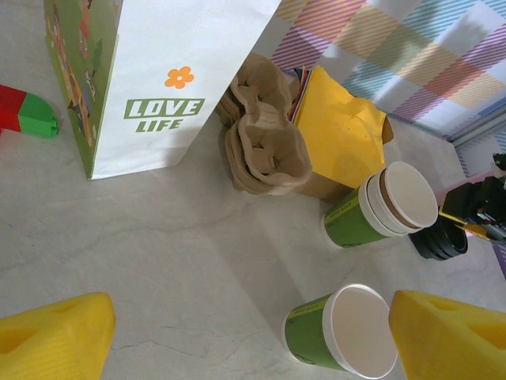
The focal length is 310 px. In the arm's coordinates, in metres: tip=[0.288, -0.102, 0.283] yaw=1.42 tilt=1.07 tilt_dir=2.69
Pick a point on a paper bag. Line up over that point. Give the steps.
Paper bag: pixel (158, 79)
Spot straight below the gripper: (118, 354)
Offset right in the image: about -0.031 m (measured in the arm's xy plane; from this camera angle, the point appears right of the landing spot)
Offset up in the image: about 0.186 m
Image right, in the arm's axes = (cos(yaw), sin(yaw)) = (cos(1.42), sin(1.42)) = (0.150, 0.989)
Image up, in the arm's axes = (-sin(yaw), cos(yaw)) = (-0.989, 0.150)
Move = offset right * image right + offset up * image up = -0.031 * (0.150, 0.989) + 0.186 * (-0.989, 0.150) = (-0.189, -0.003) m
Goal = tip + move = (0.288, -0.102) + (-0.189, -0.003) = (0.099, -0.105) m
Length of the move = sqrt((-0.189)^2 + (-0.003)^2) = 0.189 m
Lined up before the move (within 0.02 m)? 0.189 >= 0.02, so no
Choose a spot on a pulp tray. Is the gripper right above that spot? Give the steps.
Pulp tray: pixel (266, 142)
Spot straight below the gripper: (118, 354)
Offset right in the image: about 0.141 m
Offset up in the image: about 0.272 m
Image right, in the arm's axes = (cos(yaw), sin(yaw)) = (cos(1.42), sin(1.42)) = (0.150, 0.989)
Image up, in the arm's axes = (-sin(yaw), cos(yaw)) = (-0.989, 0.150)
Move = offset right * image right + offset up * image up = 0.141 * (0.150, 0.989) + 0.272 * (-0.989, 0.150) = (-0.248, 0.180) m
Goal = tip + move = (0.288, -0.102) + (-0.248, 0.180) = (0.040, 0.078) m
Length of the move = sqrt((-0.248)^2 + 0.180^2) = 0.306 m
Lined up (within 0.02 m)? 0.306 >= 0.02, so no
